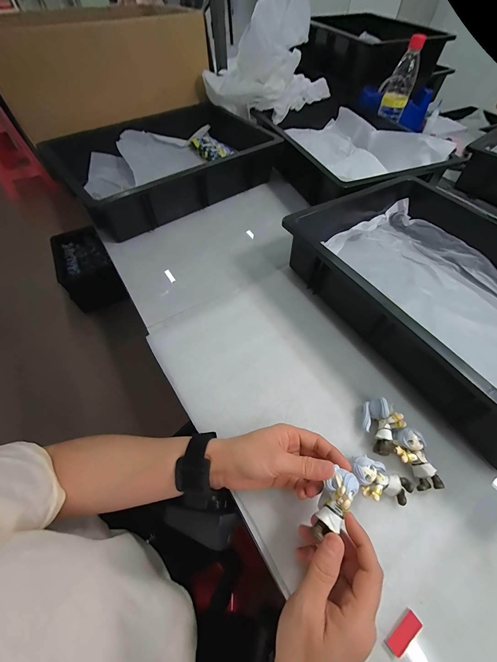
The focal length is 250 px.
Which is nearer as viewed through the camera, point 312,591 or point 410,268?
point 312,591

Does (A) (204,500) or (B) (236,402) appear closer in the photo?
(A) (204,500)

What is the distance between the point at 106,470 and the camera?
0.26 meters

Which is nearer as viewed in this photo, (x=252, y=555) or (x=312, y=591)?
(x=312, y=591)

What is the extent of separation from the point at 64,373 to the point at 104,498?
1566 millimetres

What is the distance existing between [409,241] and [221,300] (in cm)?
39.7

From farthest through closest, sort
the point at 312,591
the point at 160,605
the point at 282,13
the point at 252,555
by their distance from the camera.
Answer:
the point at 282,13 > the point at 252,555 > the point at 160,605 > the point at 312,591

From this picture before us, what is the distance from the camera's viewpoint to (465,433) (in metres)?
0.33

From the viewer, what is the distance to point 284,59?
0.62 meters

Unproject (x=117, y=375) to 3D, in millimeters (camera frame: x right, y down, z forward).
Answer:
(-855, 298, 1658)

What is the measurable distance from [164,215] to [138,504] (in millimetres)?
507

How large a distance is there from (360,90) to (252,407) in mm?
1055

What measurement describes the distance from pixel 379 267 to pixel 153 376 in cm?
163.1

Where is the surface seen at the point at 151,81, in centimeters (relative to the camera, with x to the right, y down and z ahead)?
(-28.4, -72.4, 76.1)

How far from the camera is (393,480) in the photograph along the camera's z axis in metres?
0.26

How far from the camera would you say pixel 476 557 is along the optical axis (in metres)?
0.25

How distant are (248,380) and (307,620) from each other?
229mm

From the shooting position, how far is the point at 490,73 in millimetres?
1564

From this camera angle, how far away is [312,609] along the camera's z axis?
184mm

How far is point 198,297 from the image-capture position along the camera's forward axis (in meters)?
0.44

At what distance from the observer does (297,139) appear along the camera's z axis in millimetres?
737

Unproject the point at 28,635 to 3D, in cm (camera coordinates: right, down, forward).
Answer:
(-12.6, 17.5, 14.3)

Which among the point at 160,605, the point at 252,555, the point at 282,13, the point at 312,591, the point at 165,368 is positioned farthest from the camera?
the point at 282,13
